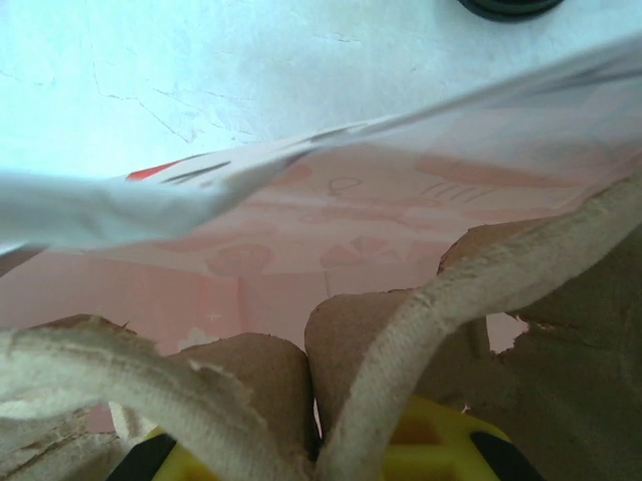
the point at (90, 23) to the point at (360, 447) depth separation = 27 centimeters
the point at (160, 83) or the point at (485, 115) farther away = the point at (160, 83)
the point at (446, 158) distance from lens = 28 centimeters
distance between the point at (90, 23) and the point at (160, 83) = 9 centimeters
the point at (507, 184) distance from viewpoint = 27 centimeters
the point at (440, 36) range from camera = 28 centimeters
est. distance the point at (440, 36) to the point at (507, 184) = 12 centimeters
